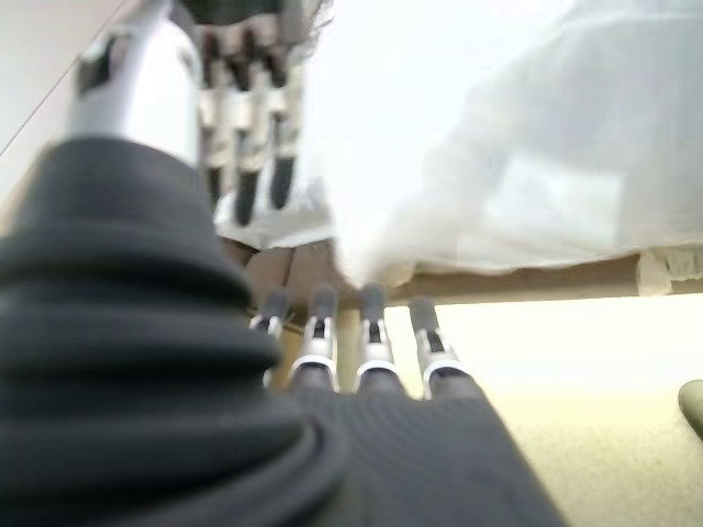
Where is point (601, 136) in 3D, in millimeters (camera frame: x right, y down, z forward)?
(240, -113, 279)

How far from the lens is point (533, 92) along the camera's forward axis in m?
0.307

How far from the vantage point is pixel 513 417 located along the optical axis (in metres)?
0.552

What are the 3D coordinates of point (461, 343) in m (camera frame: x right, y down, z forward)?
(0.269, 0.147, 0.636)

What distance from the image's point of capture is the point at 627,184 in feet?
0.933

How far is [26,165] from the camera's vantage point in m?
0.816

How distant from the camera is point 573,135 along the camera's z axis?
0.967 feet

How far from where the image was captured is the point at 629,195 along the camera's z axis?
0.289 metres

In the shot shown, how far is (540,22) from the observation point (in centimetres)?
29.5

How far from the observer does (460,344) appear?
2.088 ft

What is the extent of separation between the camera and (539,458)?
512mm
